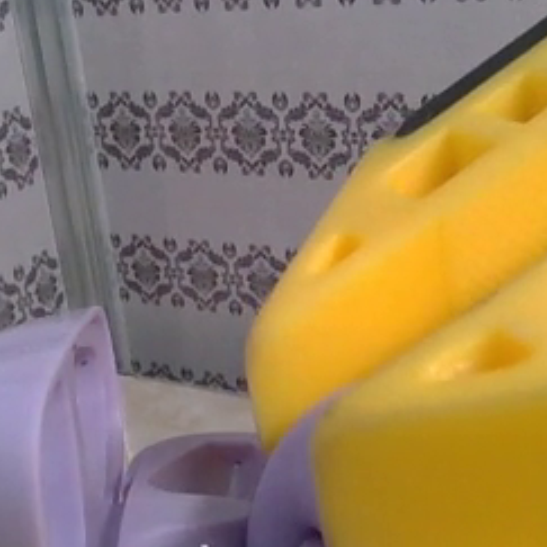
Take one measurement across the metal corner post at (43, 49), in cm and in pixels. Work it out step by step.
Real span: about 4.7 cm
Edges: (20, 53), (75, 44)
Span in the image = sqrt((75 - 20)^2 + (53 - 44)^2) = 56 px
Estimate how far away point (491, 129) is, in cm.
8.7
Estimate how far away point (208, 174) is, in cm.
75.4
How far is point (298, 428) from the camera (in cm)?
7.5
